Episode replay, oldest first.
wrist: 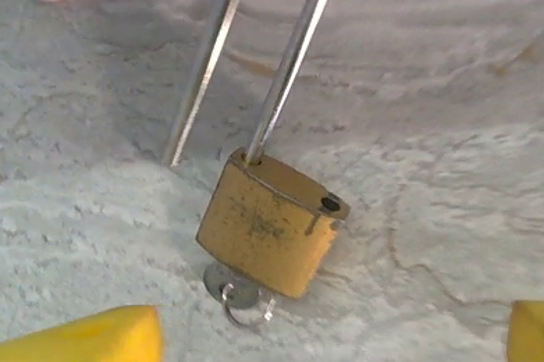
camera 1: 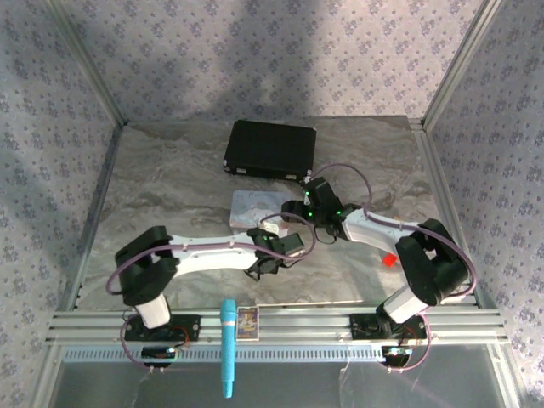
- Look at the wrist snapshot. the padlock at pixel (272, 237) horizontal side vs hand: Left
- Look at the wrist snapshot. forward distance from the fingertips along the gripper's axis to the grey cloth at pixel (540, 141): 4.4 cm
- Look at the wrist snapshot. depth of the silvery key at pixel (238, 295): 14.1 cm
